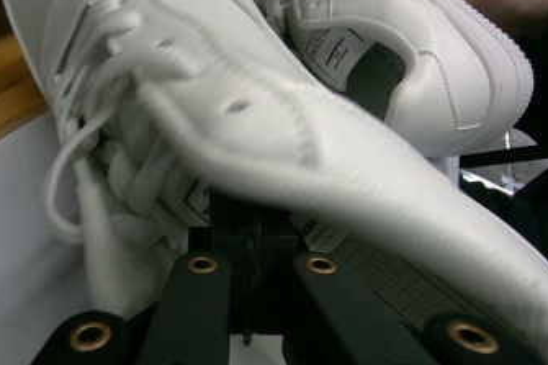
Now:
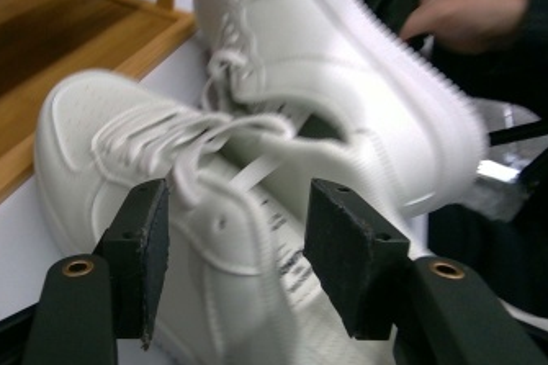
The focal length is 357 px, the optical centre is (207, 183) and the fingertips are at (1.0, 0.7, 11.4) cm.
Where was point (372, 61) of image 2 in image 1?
[433, 1]
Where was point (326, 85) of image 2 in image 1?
[391, 15]
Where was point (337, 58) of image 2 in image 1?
out of view
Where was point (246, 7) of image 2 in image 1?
out of view
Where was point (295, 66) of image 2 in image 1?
out of view
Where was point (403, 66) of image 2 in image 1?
[462, 10]
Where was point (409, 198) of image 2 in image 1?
[460, 124]
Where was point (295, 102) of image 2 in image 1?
[360, 29]
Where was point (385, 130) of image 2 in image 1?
[446, 56]
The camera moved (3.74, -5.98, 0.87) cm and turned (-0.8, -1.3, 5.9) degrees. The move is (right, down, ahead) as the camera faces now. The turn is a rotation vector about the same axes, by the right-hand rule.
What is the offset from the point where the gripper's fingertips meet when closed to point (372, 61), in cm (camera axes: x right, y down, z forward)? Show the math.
In image 1: (433, 1)
Lens distortion: small
With the camera's turn undone = (433, 1) rotated by (0.8, 1.3, -5.9) degrees = (426, -31)
Disparity in y = -31 - 61 = -92 px
Pixels from centre = -31 - 183 = -214 px
Depth = (focal length * move down - pixels from centre * move ahead) / disparity = (357 * (-5.98) - (-214) * 0.87) / (-92) = (-2134.86 - (-186.18)) / (-92) = -1948.68 / (-92) = 21.2 cm
Right of the camera = (x - centre x) * depth / focal length = (372 - 207) * 21.2 / 357 = 9.8 cm
Down from the camera = (y - centre y) * depth / focal length = (61 - 183) * 21.2 / 357 = -7.2 cm
From the fingertips = (right, down, depth) - fingertips = (9.8, -7.2, 21.2) - (1.0, 0.7, 11.4) = (8.8, -7.9, 9.8) cm
Between the fingers? no
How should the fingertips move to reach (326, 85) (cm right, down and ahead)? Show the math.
In image 1: (391, 15)
Lens distortion: small
With the camera's turn undone = (391, 15) rotated by (0.8, 1.3, -5.9) degrees = (384, -12)
Disparity in y = -12 - 85 = -97 px
Pixels from centre = -12 - 183 = -195 px
Depth = (focal length * move down - pixels from centre * move ahead) / disparity = (357 * (-5.98) - (-195) * 0.87) / (-97) = (-2134.86 - (-169.65)) / (-97) = -1965.21 / (-97) = 20.3 cm
Right of the camera = (x - centre x) * depth / focal length = (326 - 207) * 20.3 / 357 = 6.8 cm
Down from the camera = (y - centre y) * depth / focal length = (85 - 183) * 20.3 / 357 = -5.6 cm
From the fingertips = (right, down, depth) - fingertips = (6.8, -5.6, 20.3) - (1.0, 0.7, 11.4) = (5.8, -6.3, 8.9) cm
Between the fingers? no
